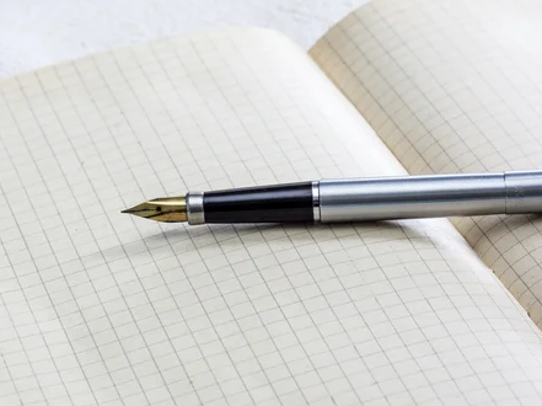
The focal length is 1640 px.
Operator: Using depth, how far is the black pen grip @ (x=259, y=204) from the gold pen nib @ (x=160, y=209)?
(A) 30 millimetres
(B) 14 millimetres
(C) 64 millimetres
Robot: (A) 30 millimetres
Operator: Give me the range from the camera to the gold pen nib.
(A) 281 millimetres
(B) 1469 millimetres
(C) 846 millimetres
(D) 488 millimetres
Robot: (D) 488 millimetres
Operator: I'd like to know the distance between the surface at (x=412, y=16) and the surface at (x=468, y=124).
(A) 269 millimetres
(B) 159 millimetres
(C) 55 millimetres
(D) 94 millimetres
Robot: (C) 55 millimetres
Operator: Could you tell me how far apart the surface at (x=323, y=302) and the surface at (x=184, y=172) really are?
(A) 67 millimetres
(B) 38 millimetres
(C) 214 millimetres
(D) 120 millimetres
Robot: (A) 67 millimetres
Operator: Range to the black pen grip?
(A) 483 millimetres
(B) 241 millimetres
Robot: (A) 483 millimetres
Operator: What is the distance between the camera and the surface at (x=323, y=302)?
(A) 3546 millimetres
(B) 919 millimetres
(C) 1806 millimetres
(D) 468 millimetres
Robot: (D) 468 millimetres
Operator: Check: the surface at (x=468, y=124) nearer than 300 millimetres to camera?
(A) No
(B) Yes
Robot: (A) No
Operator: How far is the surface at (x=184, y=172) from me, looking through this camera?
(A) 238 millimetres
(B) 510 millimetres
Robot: (B) 510 millimetres
